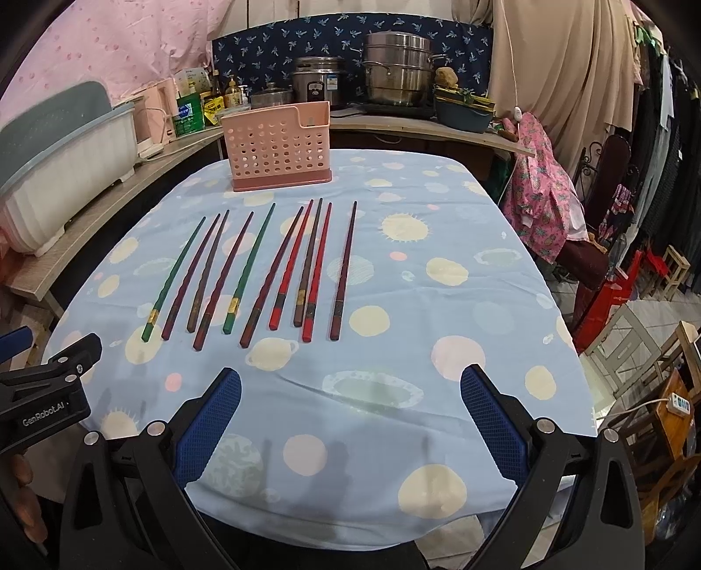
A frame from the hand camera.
(1) The surface at (x=368, y=365): less than 0.09 m from camera?
1: Yes 2: No
Solution: 2: No
(2) The surface at (x=558, y=373): less than 0.08 m from camera?
1: Yes 2: No
Solution: 2: No
(3) The surface at (x=515, y=268): less than 0.4 m from camera?
1: No 2: Yes
Solution: 2: Yes
(4) The surface at (x=531, y=319): less than 0.13 m from camera?
1: Yes 2: No
Solution: 2: No
